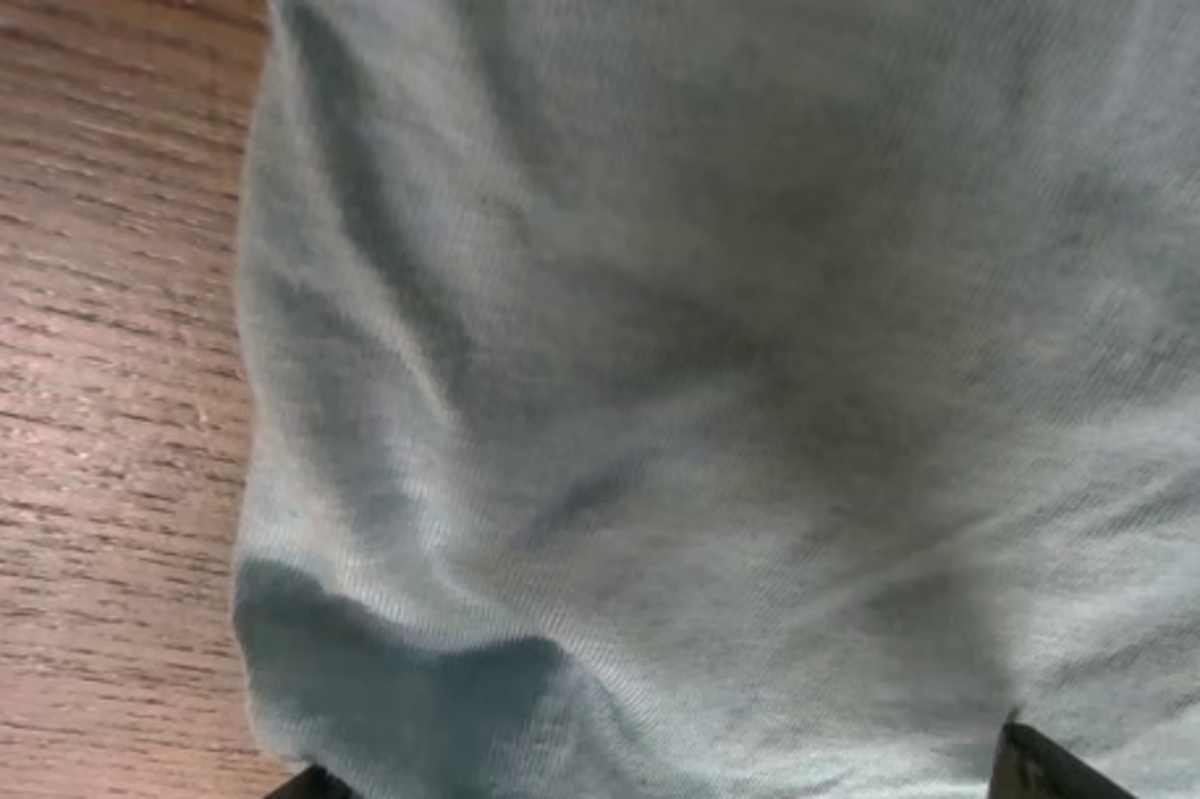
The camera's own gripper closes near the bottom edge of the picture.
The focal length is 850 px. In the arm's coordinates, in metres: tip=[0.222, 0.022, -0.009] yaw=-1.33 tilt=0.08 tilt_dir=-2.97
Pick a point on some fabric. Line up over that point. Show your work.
Fabric: at (894, 365)
Spot straight below the gripper: (693, 763)
Gap right in the image ≈ 0.016 m
Gap up in the image ≈ 0.050 m
Image right, in the arm's axes = (cos(yaw), sin(yaw)) = (cos(-1.33), sin(-1.33)) = (0.238, -0.971)
Image up, in the arm's axes = (-sin(yaw), cos(yaw)) = (0.971, 0.238)
Move = gap right × image right + gap up × image up = 0.016 × (0.238, -0.971) + 0.050 × (0.971, 0.238) = (0.052, -0.004) m
New position = tip + move = (0.222, 0.022) + (0.052, -0.004) = (0.274, 0.018) m
Length of the move = √(0.052² + (-0.004)²) = 0.052 m
Lined up already (within 0.02 m)? 0.052 ≥ 0.02, so no
